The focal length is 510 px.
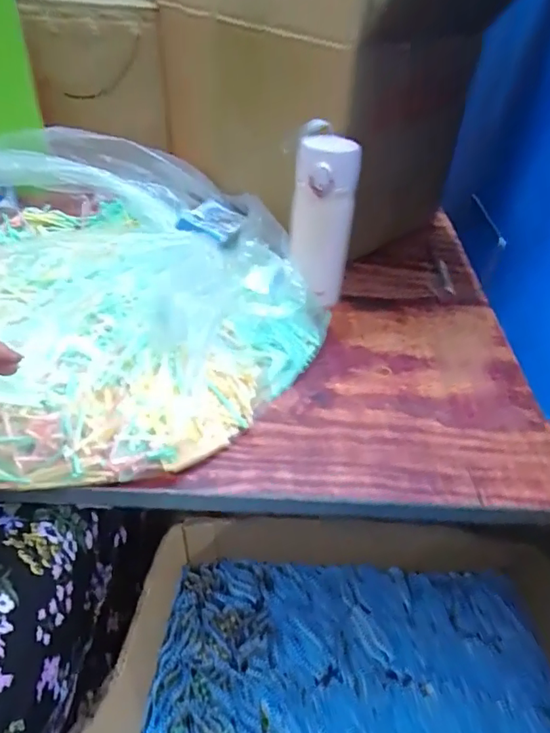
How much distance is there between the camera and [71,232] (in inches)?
24.96

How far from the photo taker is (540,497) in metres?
0.439

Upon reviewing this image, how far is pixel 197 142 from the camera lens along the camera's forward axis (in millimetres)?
1044

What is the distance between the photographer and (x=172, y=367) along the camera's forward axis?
0.467 metres

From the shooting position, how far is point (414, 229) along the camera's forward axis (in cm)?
75.3

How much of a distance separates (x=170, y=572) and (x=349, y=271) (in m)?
0.431

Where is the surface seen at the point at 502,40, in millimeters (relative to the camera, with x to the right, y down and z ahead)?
(287, -411, 644)

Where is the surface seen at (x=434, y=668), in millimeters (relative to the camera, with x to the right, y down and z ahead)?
(175, 331, 560)

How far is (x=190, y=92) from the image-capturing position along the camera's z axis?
2.910ft

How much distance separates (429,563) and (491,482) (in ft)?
0.804

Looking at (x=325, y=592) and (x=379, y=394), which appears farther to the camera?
(x=325, y=592)

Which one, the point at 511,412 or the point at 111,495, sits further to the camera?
the point at 511,412

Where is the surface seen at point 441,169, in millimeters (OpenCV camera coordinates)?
(231, -273, 708)

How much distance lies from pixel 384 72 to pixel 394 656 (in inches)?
24.62

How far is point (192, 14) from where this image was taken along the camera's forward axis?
0.661 metres

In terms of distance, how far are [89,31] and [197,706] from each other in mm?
829

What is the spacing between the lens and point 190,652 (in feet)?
1.814

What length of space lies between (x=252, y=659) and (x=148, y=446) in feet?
0.971

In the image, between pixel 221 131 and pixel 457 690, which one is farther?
pixel 221 131

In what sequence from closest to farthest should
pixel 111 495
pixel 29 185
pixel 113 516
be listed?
pixel 111 495 → pixel 113 516 → pixel 29 185

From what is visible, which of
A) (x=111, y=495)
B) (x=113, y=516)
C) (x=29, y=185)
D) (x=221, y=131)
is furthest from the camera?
(x=221, y=131)

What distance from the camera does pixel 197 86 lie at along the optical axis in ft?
2.837

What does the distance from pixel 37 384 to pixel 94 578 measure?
0.208 meters
